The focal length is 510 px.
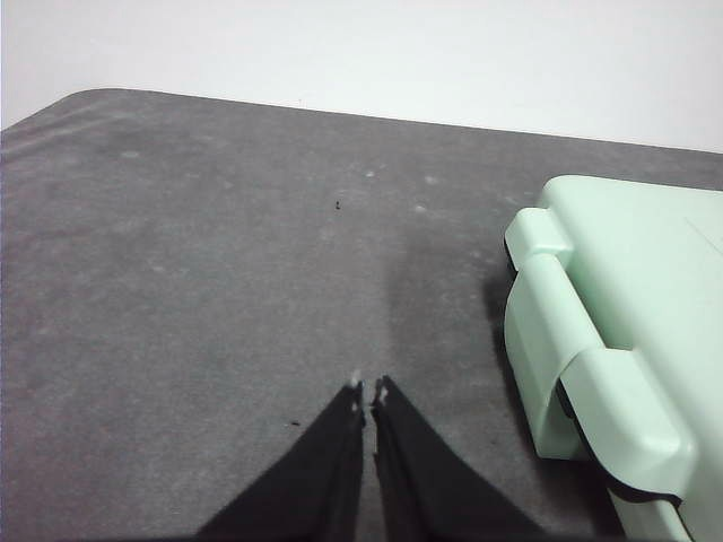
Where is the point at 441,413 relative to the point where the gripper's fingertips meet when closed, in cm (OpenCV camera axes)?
(3.6, 4.5, 14.6)

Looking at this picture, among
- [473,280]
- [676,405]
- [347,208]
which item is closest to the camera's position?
[676,405]

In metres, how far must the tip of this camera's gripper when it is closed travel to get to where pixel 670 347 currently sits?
0.135

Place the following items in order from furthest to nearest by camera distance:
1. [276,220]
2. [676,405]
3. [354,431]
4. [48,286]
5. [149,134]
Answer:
[149,134]
[276,220]
[48,286]
[676,405]
[354,431]

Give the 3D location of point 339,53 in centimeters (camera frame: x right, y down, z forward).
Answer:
(-3.8, -27.4, 64.6)

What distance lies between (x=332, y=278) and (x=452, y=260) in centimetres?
9.9

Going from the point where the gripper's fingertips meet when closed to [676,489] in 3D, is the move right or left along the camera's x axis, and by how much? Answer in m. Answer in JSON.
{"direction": "right", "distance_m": 0.101}

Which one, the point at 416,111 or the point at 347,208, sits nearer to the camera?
the point at 347,208

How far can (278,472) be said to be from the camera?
0.081 metres

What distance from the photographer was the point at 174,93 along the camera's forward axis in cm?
67.3

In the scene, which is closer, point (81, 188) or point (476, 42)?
point (81, 188)

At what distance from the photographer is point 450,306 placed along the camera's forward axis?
1.147 ft

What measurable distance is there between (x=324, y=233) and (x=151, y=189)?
16.1 cm

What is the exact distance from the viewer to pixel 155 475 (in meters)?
0.225

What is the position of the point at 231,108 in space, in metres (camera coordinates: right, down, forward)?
(-0.178, -0.209, 0.659)

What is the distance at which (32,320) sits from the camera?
0.297 meters

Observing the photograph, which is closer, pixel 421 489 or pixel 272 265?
pixel 421 489

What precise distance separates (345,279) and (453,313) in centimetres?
7.9

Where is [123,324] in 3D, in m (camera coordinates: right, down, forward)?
(-0.144, 0.031, 0.301)

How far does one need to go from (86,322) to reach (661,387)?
29.3cm

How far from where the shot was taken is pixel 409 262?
0.391 metres

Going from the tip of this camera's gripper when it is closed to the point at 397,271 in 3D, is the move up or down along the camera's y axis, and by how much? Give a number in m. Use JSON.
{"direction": "up", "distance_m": 0.030}

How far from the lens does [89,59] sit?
649 millimetres

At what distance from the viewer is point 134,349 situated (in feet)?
0.937

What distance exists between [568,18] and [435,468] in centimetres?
67.8

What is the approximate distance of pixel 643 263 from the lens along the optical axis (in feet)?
0.802

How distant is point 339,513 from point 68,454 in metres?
0.196
